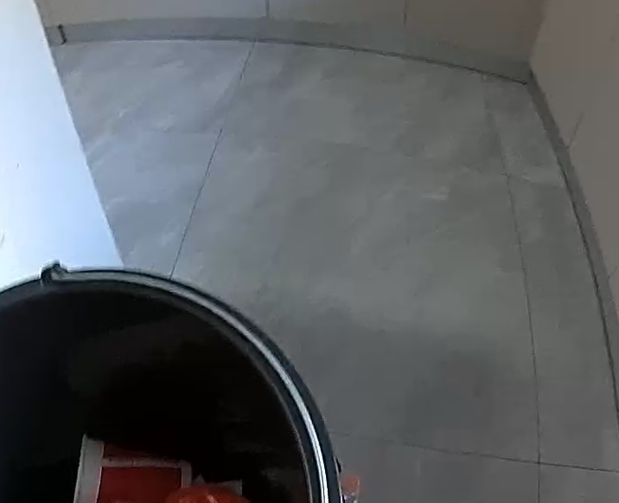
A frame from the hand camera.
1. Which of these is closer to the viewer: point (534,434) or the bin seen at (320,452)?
the bin seen at (320,452)
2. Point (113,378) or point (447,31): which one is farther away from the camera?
point (447,31)
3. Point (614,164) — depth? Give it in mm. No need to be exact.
approximately 1066 mm
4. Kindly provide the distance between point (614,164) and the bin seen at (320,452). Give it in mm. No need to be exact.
approximately 1153 mm
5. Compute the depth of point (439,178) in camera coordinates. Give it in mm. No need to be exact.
approximately 1320 mm
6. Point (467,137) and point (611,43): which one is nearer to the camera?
point (611,43)
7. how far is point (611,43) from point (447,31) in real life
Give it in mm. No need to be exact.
approximately 641 mm
